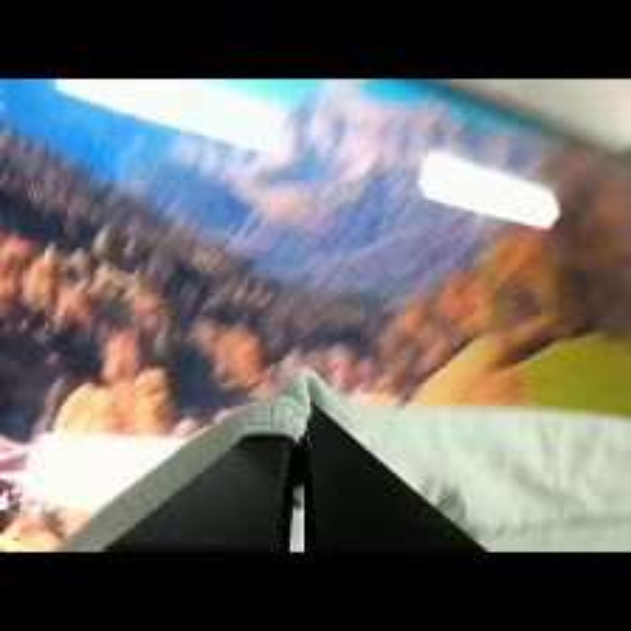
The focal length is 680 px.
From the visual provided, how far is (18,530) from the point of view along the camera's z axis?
1.494 feet

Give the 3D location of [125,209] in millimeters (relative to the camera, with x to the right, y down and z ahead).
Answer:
(-147, -102, 590)

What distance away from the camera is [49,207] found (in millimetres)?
555

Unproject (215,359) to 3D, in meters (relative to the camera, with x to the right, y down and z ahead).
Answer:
(-0.068, 0.028, 0.581)

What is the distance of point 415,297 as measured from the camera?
0.733m

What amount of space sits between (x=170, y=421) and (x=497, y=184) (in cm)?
55.9

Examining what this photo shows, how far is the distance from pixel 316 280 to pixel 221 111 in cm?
19.8

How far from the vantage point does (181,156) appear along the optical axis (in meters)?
0.642

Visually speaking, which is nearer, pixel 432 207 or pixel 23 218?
pixel 23 218

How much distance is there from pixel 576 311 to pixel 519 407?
19.7cm

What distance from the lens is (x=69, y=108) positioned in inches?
23.51

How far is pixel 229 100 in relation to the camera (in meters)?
0.696

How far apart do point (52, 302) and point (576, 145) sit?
81.5cm

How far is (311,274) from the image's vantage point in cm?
67.2

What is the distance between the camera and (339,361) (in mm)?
645

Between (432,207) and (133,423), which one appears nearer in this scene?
(133,423)

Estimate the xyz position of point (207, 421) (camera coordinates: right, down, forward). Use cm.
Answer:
(-7.2, 7.8, 55.4)

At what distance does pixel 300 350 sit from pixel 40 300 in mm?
231

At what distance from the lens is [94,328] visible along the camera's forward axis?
1.763 feet

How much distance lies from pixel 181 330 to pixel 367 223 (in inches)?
10.50
